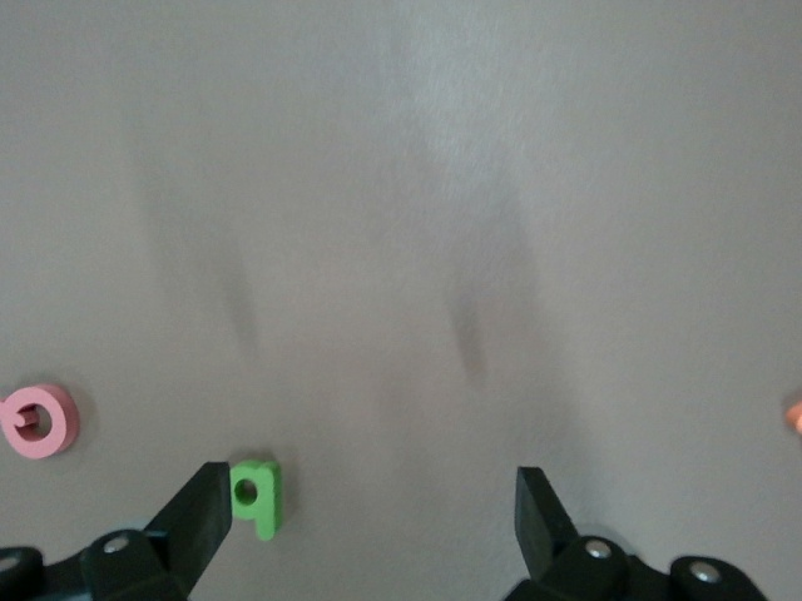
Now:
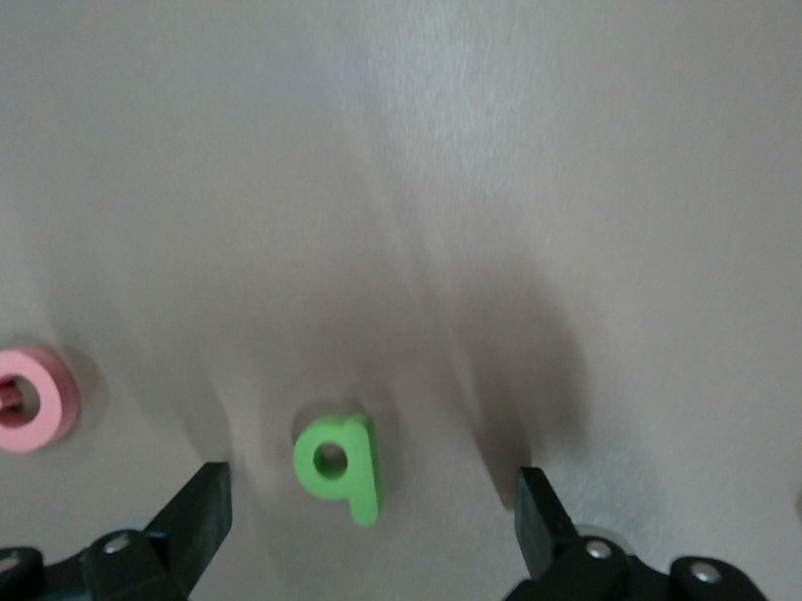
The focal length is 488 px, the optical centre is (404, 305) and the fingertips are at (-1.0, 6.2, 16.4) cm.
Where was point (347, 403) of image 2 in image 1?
[264, 452]
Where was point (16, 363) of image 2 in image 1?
[38, 396]
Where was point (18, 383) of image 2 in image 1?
[37, 409]
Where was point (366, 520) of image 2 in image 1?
[266, 536]
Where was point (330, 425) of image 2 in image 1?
[248, 467]
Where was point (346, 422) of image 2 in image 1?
[260, 466]
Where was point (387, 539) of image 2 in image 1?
[281, 552]
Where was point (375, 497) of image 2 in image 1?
[273, 520]
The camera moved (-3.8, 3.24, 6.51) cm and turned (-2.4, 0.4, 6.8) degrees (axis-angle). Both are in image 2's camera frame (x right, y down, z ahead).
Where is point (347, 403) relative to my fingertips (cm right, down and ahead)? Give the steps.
Same point in image 1: (264, 452)
Lens distortion: small
Without the rotation = (264, 452) rotated by (2.4, -0.4, -6.8) degrees = (279, 446)
Parallax in x = 279 - 347 = -68 px
Pixels from centre = 279 - 404 = -125 px
Depth = (focal length * move right - pixels from centre * move ahead) / parallax = (488 * (-3.8) - (-125) * 6.51) / (-68) = (-1854.4 - (-813.75)) / (-68) = -1040.65 / (-68) = 15.3 cm
Right of the camera = (x - centre x) * depth / focal length = (347 - 404) * 15.3 / 488 = -1.8 cm
Down from the camera = (y - centre y) * depth / focal length = (403 - 305) * 15.3 / 488 = 3.1 cm
From the fingertips = (right, down, depth) - fingertips = (-1.8, 3.1, 15.3) - (-1.0, 6.2, 16.4) = (-0.8, -3.1, -1.1) cm
Between the fingers? no
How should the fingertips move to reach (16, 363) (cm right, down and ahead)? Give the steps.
Same point in image 1: (38, 396)
Lens distortion: small
Without the rotation = (38, 396) rotated by (2.4, -0.4, -6.8) degrees = (48, 418)
Parallax in y = 418 - 363 = 55 px
Pixels from centre = 418 - 305 = 113 px
Depth = (focal length * move down - pixels from centre * move ahead) / parallax = (488 * 3.24 - 113 * 6.51) / 55 = (1581.12 - 735.63) / 55 = 845.49 / 55 = 15.4 cm
Right of the camera = (x - centre x) * depth / focal length = (16 - 404) * 15.4 / 488 = -12.2 cm
Down from the camera = (y - centre y) * depth / focal length = (363 - 305) * 15.4 / 488 = 1.8 cm
From the fingertips = (right, down, depth) - fingertips = (-12.2, 1.8, 15.4) - (-1.0, 6.2, 16.4) = (-11.2, -4.4, -1.0) cm
Between the fingers? no
